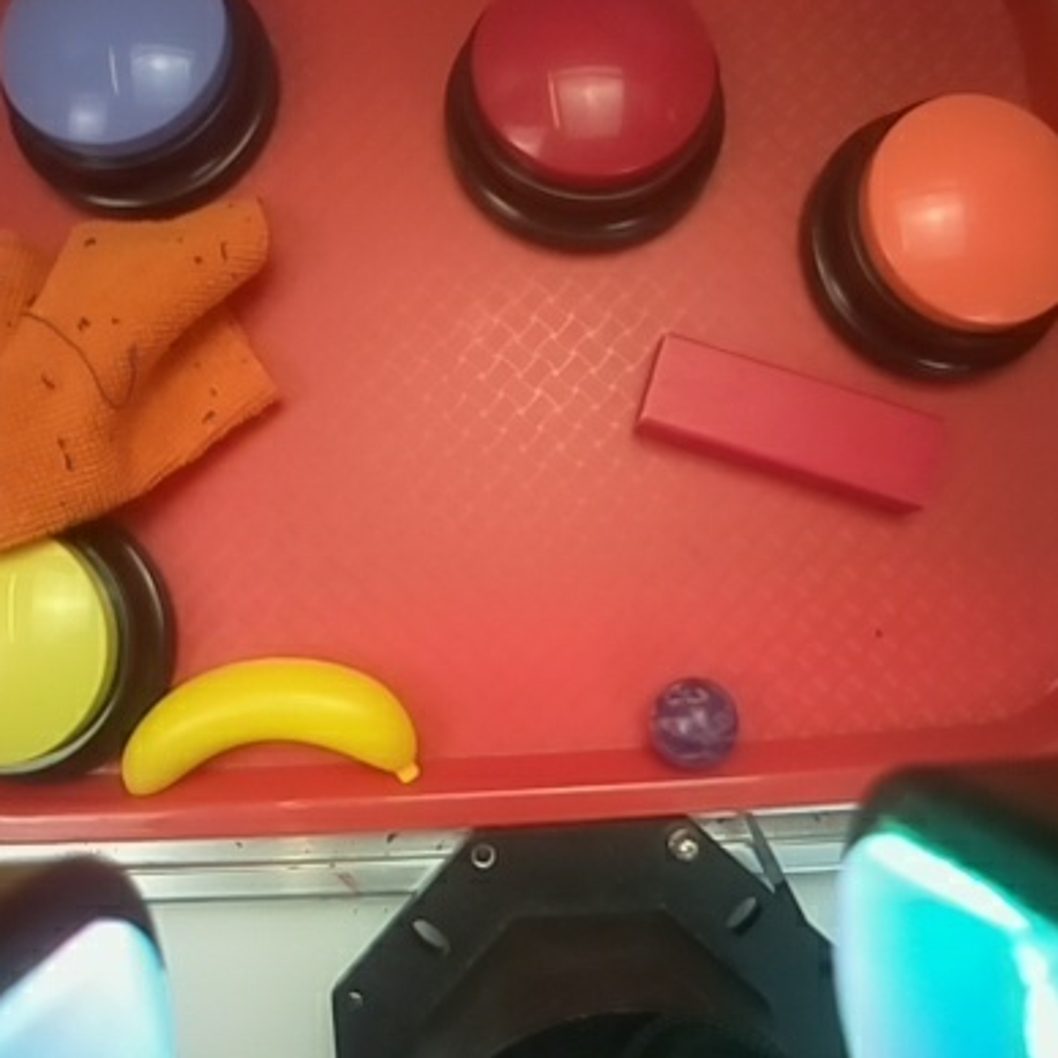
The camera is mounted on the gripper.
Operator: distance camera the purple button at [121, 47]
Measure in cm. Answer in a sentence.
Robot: Its depth is about 25.7 cm.
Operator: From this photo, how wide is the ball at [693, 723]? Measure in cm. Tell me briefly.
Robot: Close to 2.5 cm.
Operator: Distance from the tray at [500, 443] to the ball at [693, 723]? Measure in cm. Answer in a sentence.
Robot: It comes to 10.5 cm.
